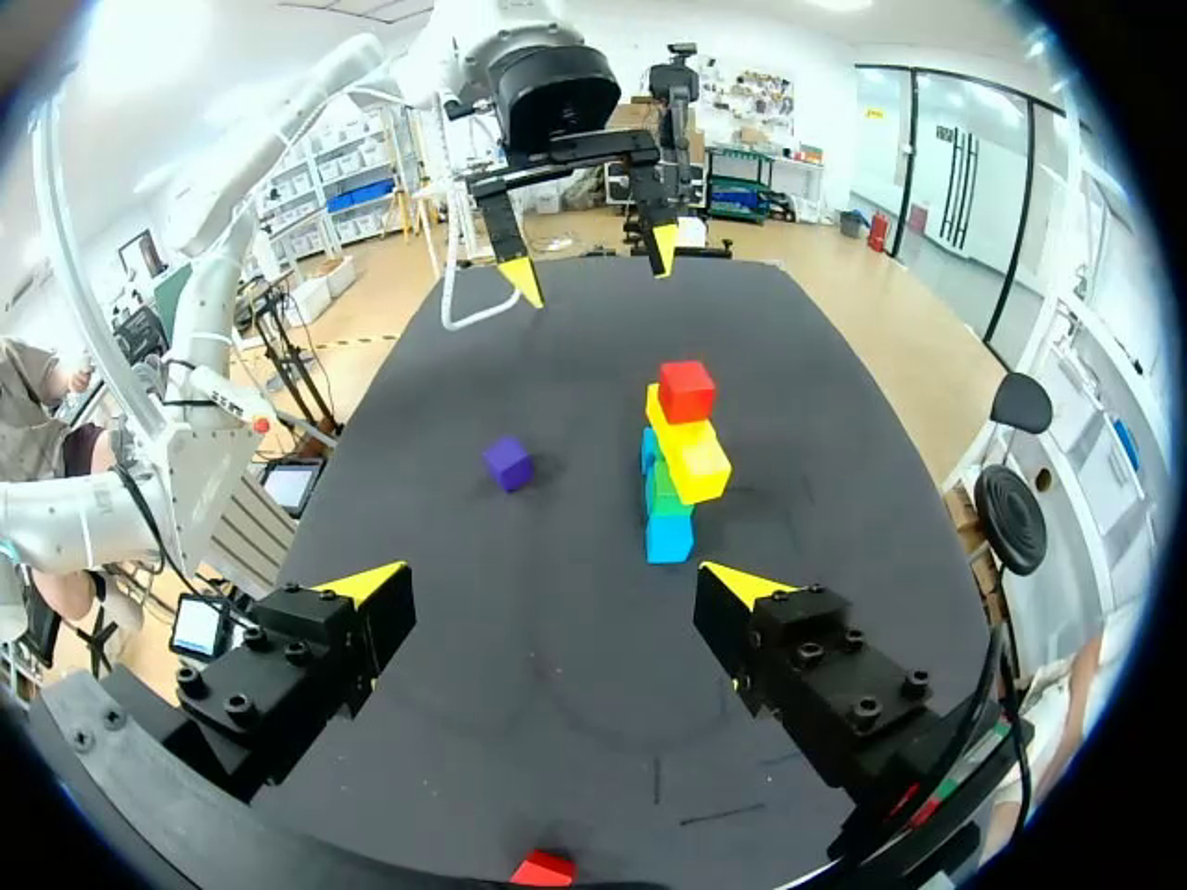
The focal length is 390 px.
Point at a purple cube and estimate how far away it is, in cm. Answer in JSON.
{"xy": [509, 462], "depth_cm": 32.9}
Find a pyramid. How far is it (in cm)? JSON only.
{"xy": [672, 464], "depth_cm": 25.8}
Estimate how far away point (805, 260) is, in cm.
254.0
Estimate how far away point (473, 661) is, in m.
0.24
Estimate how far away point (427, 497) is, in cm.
34.3
